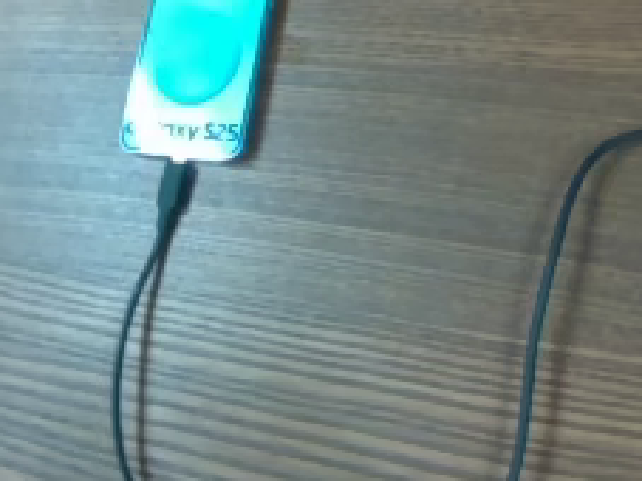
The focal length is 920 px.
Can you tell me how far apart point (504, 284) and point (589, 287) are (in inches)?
1.33

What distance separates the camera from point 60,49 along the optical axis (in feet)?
1.619

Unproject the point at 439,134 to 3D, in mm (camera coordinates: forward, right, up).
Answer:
(412, 53, 48)

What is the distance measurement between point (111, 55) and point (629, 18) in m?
0.261

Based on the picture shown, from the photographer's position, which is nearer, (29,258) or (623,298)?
(623,298)

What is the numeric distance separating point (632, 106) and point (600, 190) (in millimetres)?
39

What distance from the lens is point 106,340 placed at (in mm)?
447

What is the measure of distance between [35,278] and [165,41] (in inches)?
5.44

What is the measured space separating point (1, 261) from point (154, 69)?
0.129 m

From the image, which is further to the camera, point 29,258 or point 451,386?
point 29,258

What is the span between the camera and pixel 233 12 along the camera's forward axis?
17.71 inches

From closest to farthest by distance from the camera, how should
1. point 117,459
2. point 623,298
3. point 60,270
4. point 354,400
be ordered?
point 623,298 → point 354,400 → point 117,459 → point 60,270

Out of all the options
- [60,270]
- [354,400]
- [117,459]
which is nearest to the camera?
[354,400]

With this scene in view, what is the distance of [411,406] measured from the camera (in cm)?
39.4

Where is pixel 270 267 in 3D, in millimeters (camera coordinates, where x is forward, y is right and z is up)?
(426, -24, -11)

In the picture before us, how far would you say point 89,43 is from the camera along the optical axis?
1.598 feet

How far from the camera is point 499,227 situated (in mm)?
395

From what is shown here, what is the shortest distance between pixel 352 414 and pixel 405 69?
6.17 inches

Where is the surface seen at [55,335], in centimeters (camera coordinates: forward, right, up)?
(45.7, -13.2, -4.6)

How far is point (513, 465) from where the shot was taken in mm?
376

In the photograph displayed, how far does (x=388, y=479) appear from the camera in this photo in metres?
0.391

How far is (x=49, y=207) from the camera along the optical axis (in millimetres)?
474

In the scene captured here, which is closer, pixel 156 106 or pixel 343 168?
pixel 343 168
